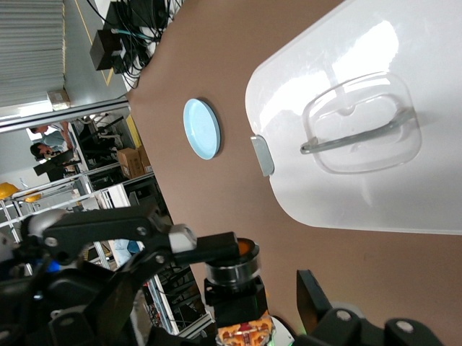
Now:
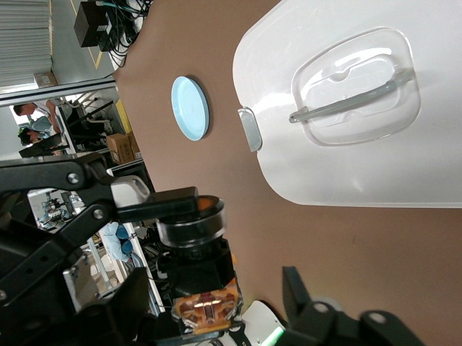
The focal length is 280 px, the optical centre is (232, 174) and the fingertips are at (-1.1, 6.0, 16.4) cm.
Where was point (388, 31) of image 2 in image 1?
[389, 74]
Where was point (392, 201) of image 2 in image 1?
[399, 227]
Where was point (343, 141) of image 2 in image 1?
[351, 170]
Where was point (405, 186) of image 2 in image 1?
[410, 213]
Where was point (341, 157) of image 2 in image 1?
[350, 184]
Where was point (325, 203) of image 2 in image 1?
[336, 226]
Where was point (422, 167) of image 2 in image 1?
[426, 196]
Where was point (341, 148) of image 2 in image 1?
[349, 176]
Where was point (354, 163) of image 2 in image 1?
[362, 191]
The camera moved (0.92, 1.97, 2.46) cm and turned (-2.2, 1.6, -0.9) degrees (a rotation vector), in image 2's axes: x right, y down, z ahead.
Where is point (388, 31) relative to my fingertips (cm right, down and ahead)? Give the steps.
In image 1: (389, 74)
Lens distortion: small
With the camera's turn undone = (389, 74) rotated by (2.2, -1.6, 0.9) degrees = (383, 66)
Shift in y = 66 - 31 = 35 px
Pixels from centre = 66 - 174 = -108 px
Depth = (focal length × move down - pixels from centre × move ahead) / shift = (280 × 1.97 - (-108) × 2.46) / 35 = (551.6 - (-265.68)) / 35 = 817.28 / 35 = 23.4 cm
Right of the camera ≈ 13.2 cm
Down from the camera ≈ -12.1 cm
Offset = (right, down, depth) - fingertips = (13.2, -12.1, 23.4) - (-1.1, 6.0, 16.4) = (14.3, -18.1, 7.0) cm
Between the fingers? no
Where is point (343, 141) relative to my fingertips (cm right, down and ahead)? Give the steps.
In image 1: (351, 170)
Lens distortion: small
With the camera's turn undone = (351, 170) rotated by (2.2, -1.6, 0.9) degrees = (342, 161)
Shift in y = 161 - 141 = 20 px
Pixels from centre = 161 - 174 = -13 px
Depth = (focal length × move down - pixels from centre × move ahead) / shift = (280 × 1.97 - (-13) × 2.46) / 20 = (551.6 - (-31.98)) / 20 = 583.58 / 20 = 29.2 cm
Right of the camera = (x - centre x) × depth / focal length = (343 - 232) × 29.2 / 280 = 11.6 cm
Down from the camera = (y - centre y) × depth / focal length = (141 - 174) × 29.2 / 280 = -3.4 cm
Offset = (right, down, depth) - fingertips = (11.6, -3.4, 29.2) - (-1.1, 6.0, 16.4) = (12.7, -9.4, 12.8) cm
Between the fingers? no
